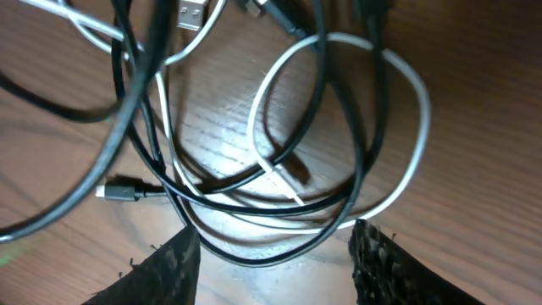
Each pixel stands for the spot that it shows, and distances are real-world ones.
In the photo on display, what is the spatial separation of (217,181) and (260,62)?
71 millimetres

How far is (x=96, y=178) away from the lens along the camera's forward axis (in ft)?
0.582

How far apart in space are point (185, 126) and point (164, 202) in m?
0.052

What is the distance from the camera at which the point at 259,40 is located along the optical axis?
0.432 feet

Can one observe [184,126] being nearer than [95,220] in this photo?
Yes

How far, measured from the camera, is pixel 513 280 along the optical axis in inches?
5.51

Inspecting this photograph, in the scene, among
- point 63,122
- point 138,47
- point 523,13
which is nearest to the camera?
point 523,13

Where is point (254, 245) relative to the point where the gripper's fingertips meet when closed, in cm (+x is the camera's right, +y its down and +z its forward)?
(-0.8, 2.2, 7.2)

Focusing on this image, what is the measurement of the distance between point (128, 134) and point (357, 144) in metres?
0.130

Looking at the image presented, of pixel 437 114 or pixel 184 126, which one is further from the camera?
pixel 184 126

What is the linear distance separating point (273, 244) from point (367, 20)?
0.419 feet

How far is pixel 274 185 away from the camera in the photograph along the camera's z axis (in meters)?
0.153

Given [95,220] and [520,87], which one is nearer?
[520,87]

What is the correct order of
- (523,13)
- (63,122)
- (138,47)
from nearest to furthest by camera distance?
(523,13)
(138,47)
(63,122)

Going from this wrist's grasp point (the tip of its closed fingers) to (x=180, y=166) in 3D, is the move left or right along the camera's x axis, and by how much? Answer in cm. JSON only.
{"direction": "left", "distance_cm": 5.0}

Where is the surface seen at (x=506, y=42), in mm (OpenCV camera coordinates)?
(98, -45, 112)

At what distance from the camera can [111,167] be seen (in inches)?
6.79

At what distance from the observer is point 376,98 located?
129 mm

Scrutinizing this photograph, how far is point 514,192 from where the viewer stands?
0.419 feet

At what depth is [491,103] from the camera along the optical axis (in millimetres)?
119

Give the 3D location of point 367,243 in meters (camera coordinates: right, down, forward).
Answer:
(0.028, 0.026, 0.078)

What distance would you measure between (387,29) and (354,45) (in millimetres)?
15

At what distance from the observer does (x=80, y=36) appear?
0.493 ft

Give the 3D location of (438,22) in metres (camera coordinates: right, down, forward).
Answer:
(0.072, -0.054, 0.115)

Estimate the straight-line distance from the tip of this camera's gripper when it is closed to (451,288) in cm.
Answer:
5.5

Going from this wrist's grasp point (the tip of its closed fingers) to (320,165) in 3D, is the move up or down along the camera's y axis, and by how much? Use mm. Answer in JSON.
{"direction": "up", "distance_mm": 27}
